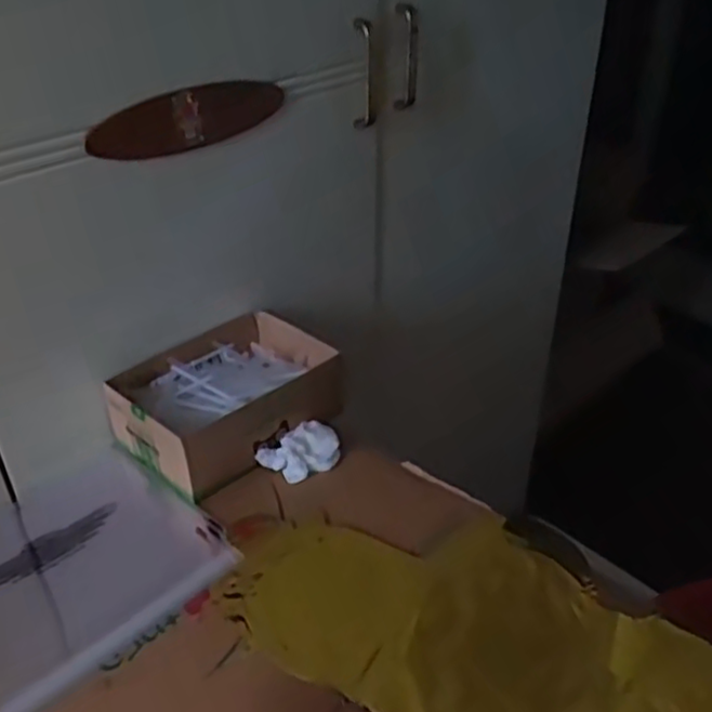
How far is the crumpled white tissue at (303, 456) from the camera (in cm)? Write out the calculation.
Edges: (261, 466), (333, 429)
True size ~ 7.2 cm
Apparent size = sqrt((333 - 261)**2 + (466 - 429)**2) = 81 px
Focal length ~ 750 px
Distance = focal length * true size / apparent size = 750 * 7.2 / 81 = 66.7 cm
